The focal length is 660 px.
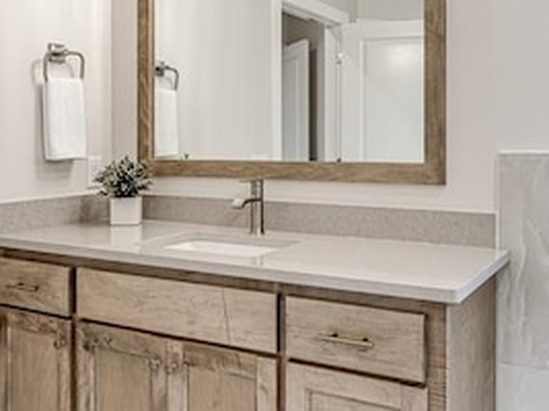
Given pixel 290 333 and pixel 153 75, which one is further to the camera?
pixel 153 75

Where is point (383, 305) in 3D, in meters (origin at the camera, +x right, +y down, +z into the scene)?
(0.25, 0.22, 1.50)

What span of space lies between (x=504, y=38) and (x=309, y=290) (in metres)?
0.91

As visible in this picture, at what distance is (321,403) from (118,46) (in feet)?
5.40

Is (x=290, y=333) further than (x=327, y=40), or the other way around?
(x=327, y=40)

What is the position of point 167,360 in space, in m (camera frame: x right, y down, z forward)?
(-0.29, 0.42, 1.84)

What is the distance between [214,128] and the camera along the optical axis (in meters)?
2.40

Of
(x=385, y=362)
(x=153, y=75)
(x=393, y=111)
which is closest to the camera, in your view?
(x=385, y=362)

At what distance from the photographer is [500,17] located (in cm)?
182

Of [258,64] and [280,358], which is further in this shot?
[258,64]

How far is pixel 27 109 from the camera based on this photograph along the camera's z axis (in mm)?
2286

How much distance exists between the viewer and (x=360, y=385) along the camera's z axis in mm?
1541

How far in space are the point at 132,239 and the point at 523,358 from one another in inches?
47.4

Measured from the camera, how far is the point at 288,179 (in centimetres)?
223

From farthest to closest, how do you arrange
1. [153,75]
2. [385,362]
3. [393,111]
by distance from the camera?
[153,75] > [393,111] > [385,362]

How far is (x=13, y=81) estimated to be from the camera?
7.33 feet

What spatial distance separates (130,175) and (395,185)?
3.09 feet

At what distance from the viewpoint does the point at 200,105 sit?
243cm

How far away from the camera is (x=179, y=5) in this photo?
2.44 m

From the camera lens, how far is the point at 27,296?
6.98 feet

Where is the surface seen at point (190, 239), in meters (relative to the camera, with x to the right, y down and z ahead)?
(-0.28, 0.11, 2.22)

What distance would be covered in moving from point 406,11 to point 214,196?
37.5 inches

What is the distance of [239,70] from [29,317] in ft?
3.53
